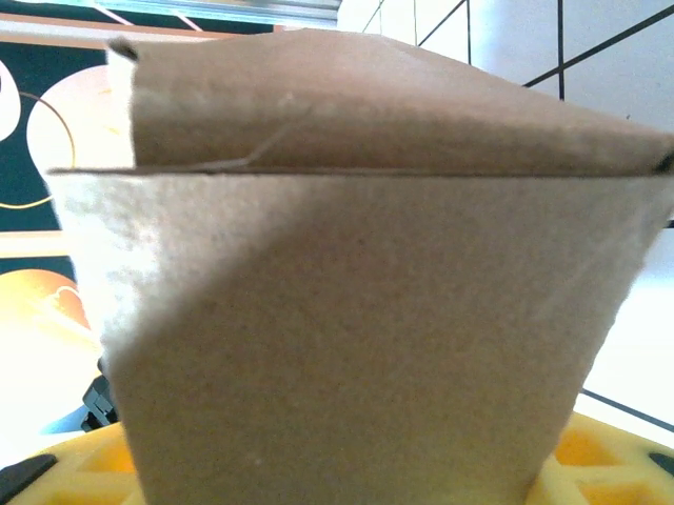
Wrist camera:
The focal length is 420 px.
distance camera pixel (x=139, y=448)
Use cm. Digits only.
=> 5.1
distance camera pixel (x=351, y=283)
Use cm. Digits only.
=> 4.5
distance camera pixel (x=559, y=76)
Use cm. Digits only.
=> 25.8
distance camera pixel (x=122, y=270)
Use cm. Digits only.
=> 4.2
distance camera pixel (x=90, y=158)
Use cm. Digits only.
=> 70.7
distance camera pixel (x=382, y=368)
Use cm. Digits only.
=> 5.0
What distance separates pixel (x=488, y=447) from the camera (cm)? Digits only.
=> 5.7
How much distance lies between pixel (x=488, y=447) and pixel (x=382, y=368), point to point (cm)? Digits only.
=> 2.1
